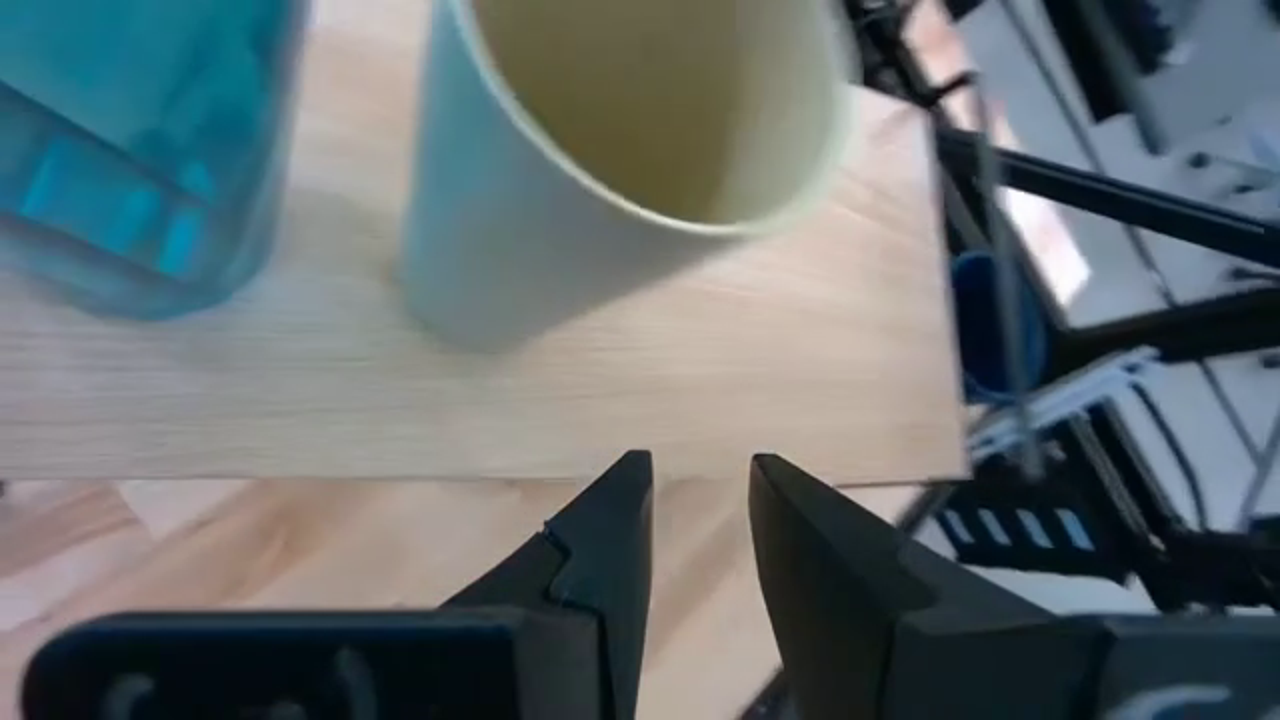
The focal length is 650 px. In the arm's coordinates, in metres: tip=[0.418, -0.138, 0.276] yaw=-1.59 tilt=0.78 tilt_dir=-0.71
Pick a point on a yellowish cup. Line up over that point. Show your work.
Yellowish cup: at (599, 139)
Going straight down, the gripper lands at: (391, 501)
Offset right in the image ≈ -0.002 m
Offset up in the image ≈ 0.084 m
Image right, in the arm's axes = (cos(yaw), sin(yaw)) = (cos(-1.59), sin(-1.59)) = (-0.019, -1.000)
Image up, in the arm's axes = (-sin(yaw), cos(yaw)) = (1.000, -0.019)
Move = offset right × image right + offset up × image up = -0.002 × (-0.019, -1.000) + 0.084 × (1.000, -0.019) = (0.084, 0.000) m
Goal = tip + move = (0.418, -0.138) + (0.084, 0.000) = (0.502, -0.138) m
Distance to move = √(0.084² + 0.000²) = 0.084 m
Lined up before the move (within 0.02 m)? 0.084 ≥ 0.02, so no
